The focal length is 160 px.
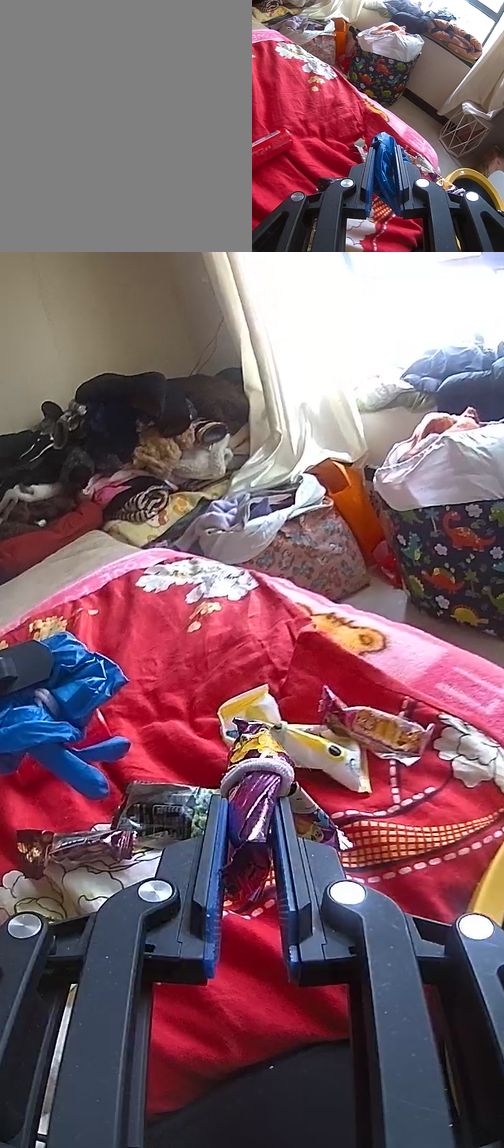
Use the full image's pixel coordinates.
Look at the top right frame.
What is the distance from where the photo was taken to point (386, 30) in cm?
102.1

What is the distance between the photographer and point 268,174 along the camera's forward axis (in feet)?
0.61

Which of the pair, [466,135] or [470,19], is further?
[470,19]

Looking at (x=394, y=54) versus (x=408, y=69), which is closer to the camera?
(x=394, y=54)

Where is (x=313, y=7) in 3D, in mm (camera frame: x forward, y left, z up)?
(1157, 643, 1140)

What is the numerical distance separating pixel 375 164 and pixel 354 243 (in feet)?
0.49

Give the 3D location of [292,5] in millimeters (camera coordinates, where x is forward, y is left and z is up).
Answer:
(1054, 835, 1127)

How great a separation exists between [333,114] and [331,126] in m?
0.03

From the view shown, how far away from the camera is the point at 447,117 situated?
141.0 cm

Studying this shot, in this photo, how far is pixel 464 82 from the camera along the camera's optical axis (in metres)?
1.13

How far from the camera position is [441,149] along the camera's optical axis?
4.251 feet

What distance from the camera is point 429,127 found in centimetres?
144.0

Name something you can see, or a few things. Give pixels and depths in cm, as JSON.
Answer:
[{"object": "red cylindrical plastic bottle", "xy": [265, 149], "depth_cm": 18.4}]

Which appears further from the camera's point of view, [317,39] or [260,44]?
[317,39]

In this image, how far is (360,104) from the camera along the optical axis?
38.6 centimetres

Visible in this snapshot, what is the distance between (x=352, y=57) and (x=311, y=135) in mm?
1133

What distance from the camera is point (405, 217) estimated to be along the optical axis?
0.07 meters

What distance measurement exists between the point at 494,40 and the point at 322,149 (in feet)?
4.48
